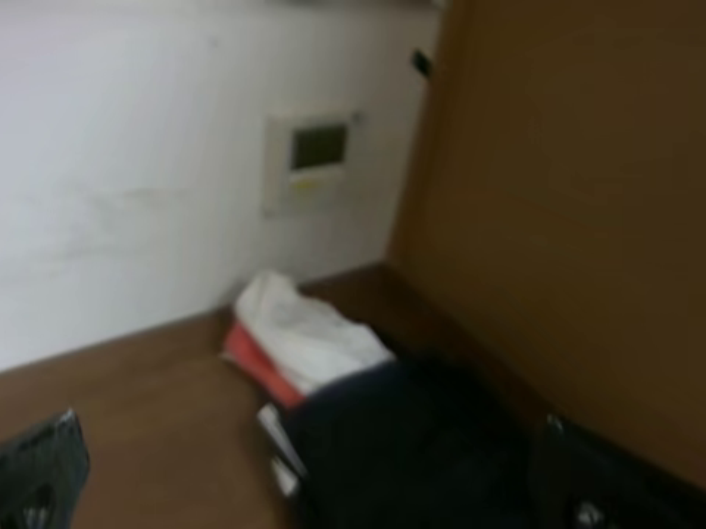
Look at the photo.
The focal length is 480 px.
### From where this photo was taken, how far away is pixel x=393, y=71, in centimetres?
The camera is 61.4 centimetres from pixel x=393, y=71.

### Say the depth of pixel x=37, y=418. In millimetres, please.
483 millimetres or so.

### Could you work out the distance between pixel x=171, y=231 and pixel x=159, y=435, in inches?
Close to 8.8 inches.

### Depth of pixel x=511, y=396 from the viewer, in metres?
Approximately 0.623 metres.

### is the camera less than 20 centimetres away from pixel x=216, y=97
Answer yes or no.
No.

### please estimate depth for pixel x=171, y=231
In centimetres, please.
About 52.9 centimetres.

